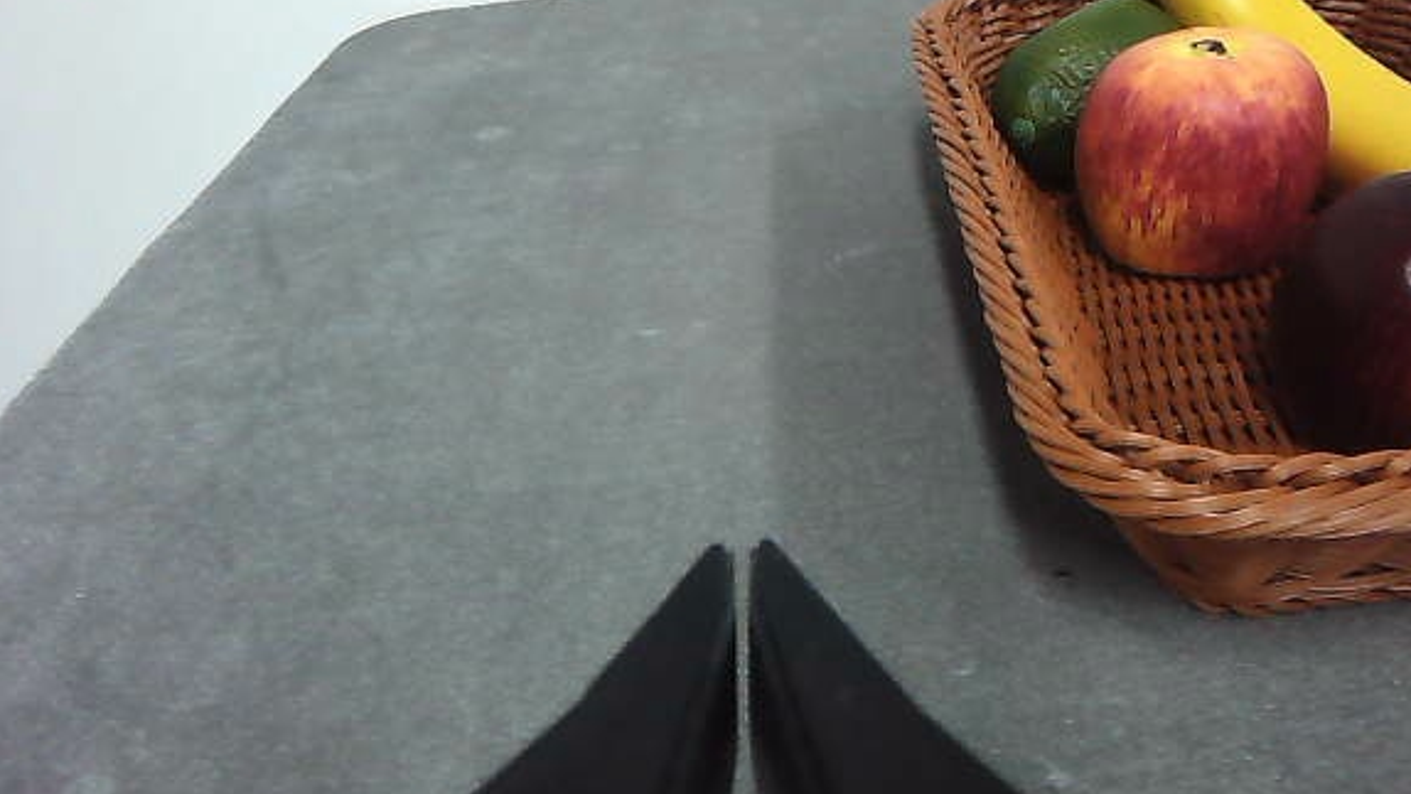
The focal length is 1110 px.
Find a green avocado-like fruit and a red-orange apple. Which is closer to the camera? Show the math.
Green avocado-like fruit: pixel (1050, 72), depth ~ 37.7 cm
Red-orange apple: pixel (1203, 133), depth ~ 30.7 cm
Comparison: 30.7 < 37.7
Answer: red-orange apple
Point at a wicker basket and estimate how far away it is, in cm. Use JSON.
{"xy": [1136, 379], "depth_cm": 30.6}
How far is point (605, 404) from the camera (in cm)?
34.5
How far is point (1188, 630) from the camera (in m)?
0.248
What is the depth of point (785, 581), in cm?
11.0
